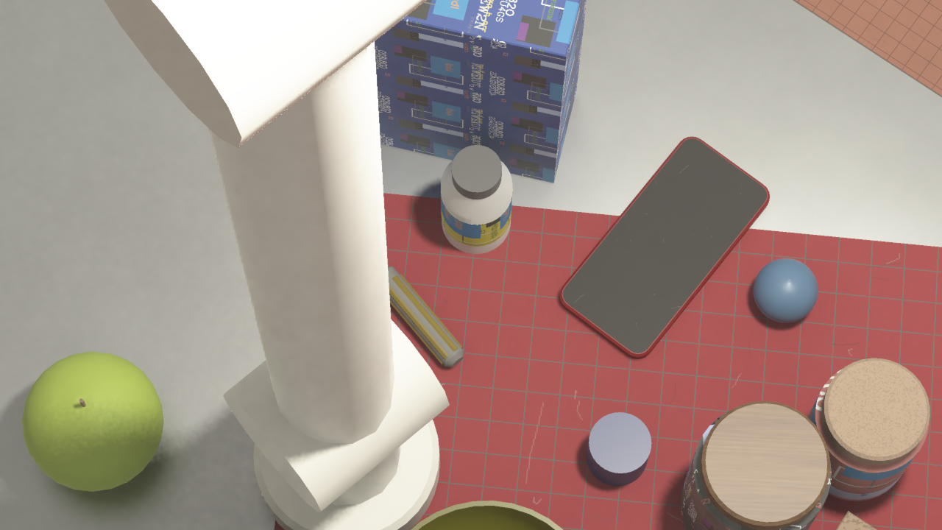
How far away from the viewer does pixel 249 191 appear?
0.965 m

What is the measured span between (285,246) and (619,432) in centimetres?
53.3

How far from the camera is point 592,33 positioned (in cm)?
163.2

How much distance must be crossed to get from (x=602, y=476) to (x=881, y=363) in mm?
186

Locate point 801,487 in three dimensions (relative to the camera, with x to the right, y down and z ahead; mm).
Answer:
(186, 125, 1421)

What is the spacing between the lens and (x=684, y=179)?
1592mm

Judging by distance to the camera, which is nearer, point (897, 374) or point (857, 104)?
point (897, 374)

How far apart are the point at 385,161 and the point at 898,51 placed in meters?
0.892

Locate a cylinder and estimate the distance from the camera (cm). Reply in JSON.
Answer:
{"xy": [618, 449], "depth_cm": 151.1}

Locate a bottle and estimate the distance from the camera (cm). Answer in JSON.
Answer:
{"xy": [476, 200], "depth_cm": 151.0}

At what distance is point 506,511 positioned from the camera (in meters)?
1.487

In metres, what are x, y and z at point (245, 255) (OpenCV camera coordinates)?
(-0.096, -0.004, 1.075)

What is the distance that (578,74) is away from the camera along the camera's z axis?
1.624 metres

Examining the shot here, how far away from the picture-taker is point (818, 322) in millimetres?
1572

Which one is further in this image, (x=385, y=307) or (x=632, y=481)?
(x=632, y=481)

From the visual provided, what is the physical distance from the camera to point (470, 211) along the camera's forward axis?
4.977ft

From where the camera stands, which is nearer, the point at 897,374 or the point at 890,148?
the point at 897,374

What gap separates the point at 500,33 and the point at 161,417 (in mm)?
315

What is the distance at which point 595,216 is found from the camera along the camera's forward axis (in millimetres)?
1593
